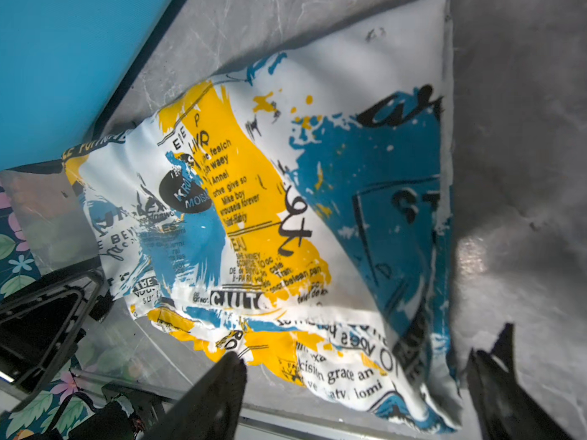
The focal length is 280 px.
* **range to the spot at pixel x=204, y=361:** 12 in.
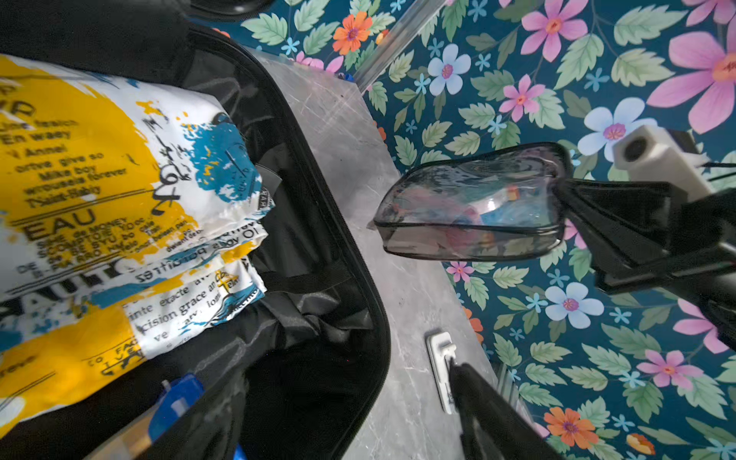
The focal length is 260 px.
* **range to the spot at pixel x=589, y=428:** 20 in.
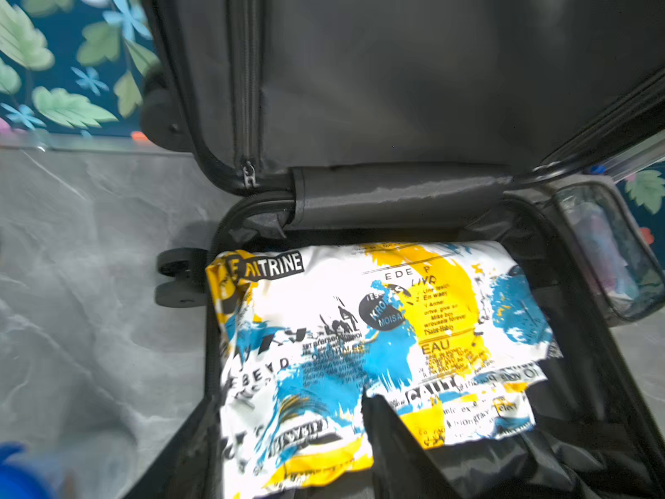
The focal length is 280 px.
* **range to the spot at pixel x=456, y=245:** 11 in.
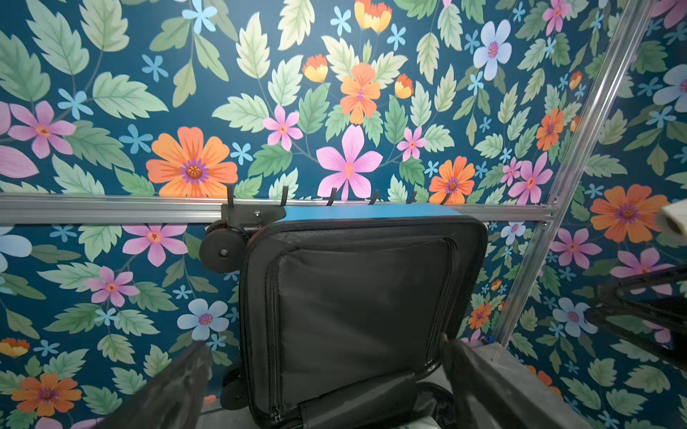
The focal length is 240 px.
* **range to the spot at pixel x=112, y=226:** 14 in.
